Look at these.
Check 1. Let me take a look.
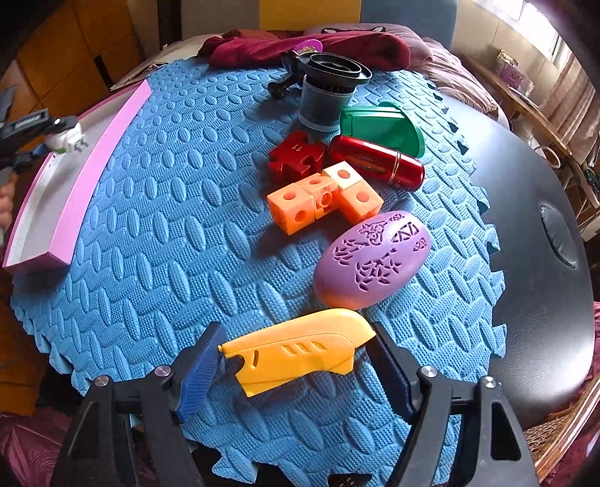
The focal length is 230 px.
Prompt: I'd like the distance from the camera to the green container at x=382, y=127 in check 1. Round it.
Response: 15cm

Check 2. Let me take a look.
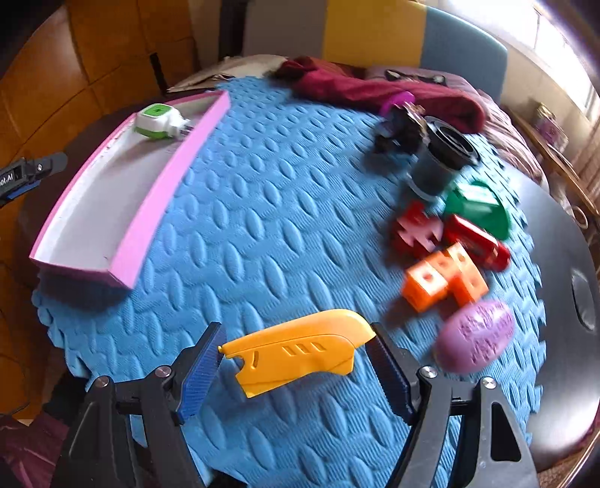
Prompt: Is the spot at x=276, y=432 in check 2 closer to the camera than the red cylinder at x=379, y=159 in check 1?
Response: Yes

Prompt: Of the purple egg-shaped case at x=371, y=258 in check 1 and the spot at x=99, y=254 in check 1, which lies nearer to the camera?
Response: The purple egg-shaped case at x=371, y=258 in check 1

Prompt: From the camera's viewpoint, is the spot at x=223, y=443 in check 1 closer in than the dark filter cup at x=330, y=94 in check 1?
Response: Yes

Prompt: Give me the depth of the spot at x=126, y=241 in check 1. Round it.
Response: 14cm

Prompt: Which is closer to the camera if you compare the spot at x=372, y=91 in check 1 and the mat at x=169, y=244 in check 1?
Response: The mat at x=169, y=244 in check 1

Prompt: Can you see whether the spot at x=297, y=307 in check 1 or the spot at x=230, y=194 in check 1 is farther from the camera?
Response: The spot at x=230, y=194 in check 1

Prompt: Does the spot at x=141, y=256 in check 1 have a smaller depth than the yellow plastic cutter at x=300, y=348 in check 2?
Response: No

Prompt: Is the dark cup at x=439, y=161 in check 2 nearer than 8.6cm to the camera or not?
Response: No

